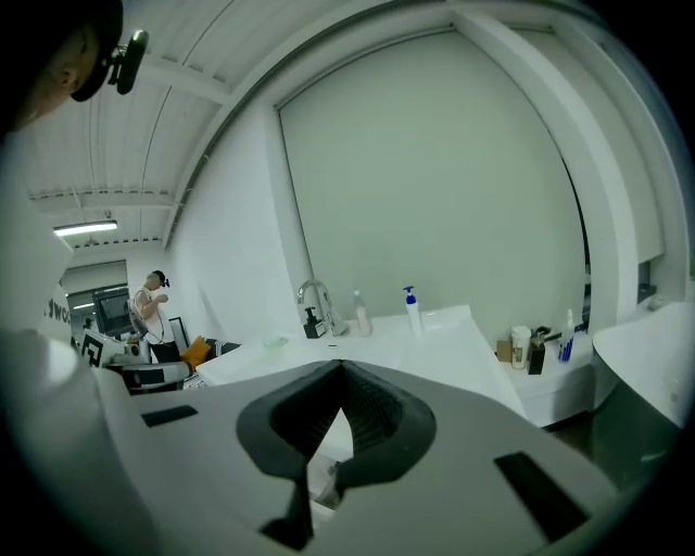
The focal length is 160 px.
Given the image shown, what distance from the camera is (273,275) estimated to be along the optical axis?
89.9 centimetres

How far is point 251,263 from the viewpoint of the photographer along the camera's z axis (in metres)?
0.974

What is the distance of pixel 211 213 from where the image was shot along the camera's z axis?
1.163 meters

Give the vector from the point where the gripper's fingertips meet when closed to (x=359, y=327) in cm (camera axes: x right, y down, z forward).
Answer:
(6.2, 12.1, 47.3)

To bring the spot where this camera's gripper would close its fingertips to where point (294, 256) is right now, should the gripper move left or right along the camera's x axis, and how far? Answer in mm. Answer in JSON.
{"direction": "left", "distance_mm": 280}

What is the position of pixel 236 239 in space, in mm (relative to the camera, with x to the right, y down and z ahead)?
(-765, -282, 1020)

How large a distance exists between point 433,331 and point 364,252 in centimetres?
50.5

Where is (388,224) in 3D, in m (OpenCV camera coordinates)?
(0.210, -0.267, 0.758)

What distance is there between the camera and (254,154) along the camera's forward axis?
85.4 centimetres

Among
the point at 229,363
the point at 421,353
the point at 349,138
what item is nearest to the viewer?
the point at 421,353

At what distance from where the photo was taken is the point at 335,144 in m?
0.796

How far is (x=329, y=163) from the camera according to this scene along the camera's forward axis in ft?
2.724

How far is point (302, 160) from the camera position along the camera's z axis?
90.3cm

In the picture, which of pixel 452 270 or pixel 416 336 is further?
pixel 452 270

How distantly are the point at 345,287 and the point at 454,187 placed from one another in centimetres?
73.4

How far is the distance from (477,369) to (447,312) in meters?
0.279

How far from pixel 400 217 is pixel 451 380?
26.88 inches

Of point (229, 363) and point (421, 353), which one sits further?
point (229, 363)

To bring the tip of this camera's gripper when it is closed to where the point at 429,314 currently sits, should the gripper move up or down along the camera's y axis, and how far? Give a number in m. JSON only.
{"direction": "down", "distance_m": 0.066}

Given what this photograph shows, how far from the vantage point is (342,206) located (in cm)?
84.3

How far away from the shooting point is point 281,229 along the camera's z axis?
2.812 ft

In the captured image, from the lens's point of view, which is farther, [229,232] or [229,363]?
[229,232]

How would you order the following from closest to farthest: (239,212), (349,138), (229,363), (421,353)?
(421,353) < (229,363) < (349,138) < (239,212)

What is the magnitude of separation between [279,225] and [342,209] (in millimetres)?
356

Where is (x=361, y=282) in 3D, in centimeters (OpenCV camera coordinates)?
(8.7, 1.9, 86.7)

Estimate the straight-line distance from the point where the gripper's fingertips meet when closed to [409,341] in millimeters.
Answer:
451

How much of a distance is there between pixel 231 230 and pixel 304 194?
1.988 ft
